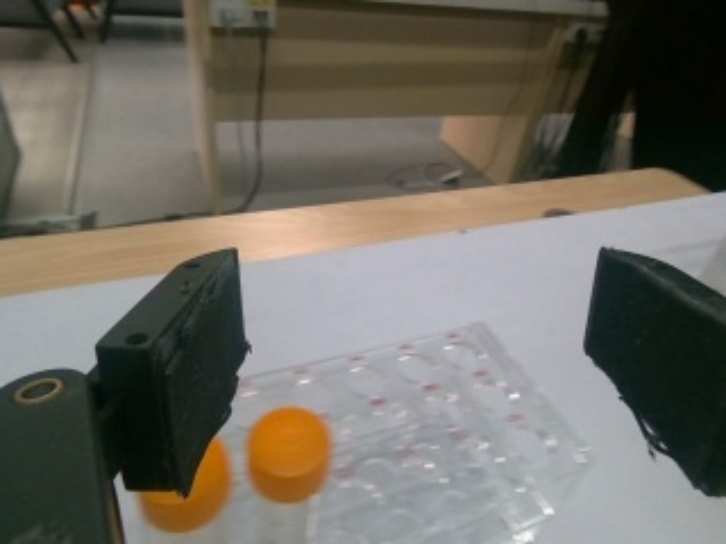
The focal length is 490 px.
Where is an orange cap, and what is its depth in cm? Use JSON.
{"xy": [289, 447], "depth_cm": 11.8}
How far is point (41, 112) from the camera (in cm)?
218.1
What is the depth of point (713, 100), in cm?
118.6
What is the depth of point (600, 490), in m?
0.252
